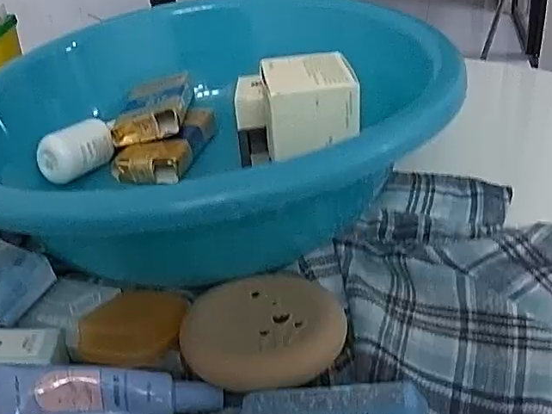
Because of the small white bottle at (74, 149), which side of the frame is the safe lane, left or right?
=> right
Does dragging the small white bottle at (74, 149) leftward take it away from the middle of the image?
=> yes
